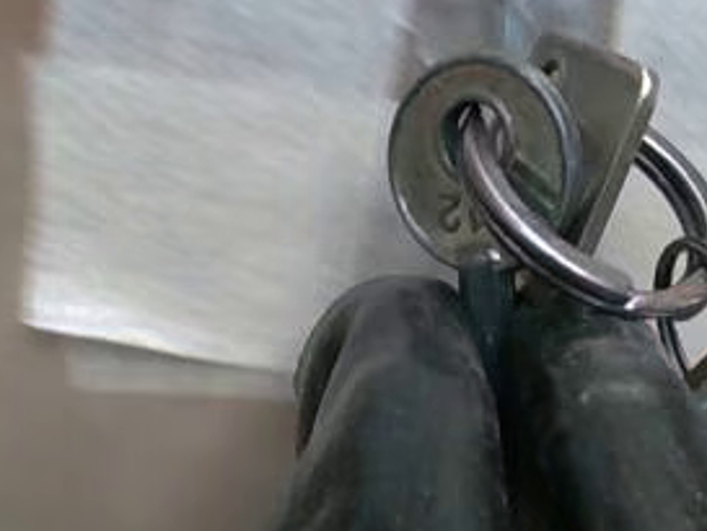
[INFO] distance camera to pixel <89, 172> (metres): 0.106
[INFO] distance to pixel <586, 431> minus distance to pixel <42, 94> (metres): -0.031
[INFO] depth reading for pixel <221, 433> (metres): 0.113
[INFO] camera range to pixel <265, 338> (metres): 0.110
